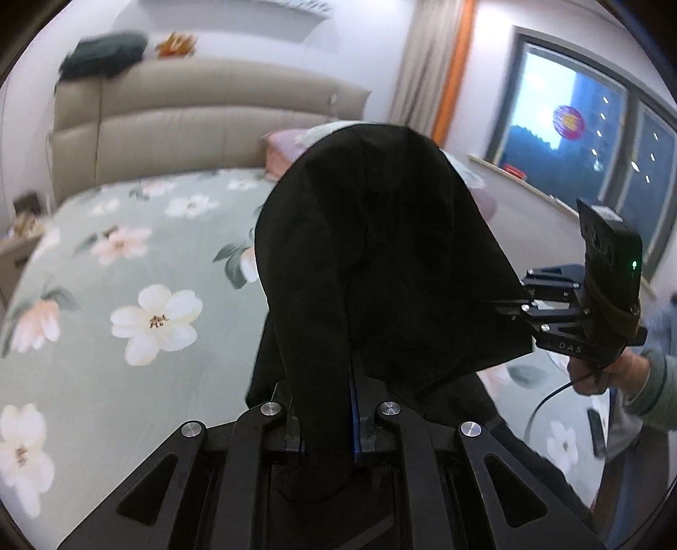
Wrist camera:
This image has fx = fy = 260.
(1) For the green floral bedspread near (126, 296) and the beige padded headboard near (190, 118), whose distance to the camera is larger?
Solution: beige padded headboard
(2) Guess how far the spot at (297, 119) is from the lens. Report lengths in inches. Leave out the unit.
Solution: 47.9
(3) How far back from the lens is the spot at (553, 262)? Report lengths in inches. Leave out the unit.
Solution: 46.2
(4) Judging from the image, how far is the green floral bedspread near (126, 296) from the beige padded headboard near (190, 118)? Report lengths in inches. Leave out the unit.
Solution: 38.4
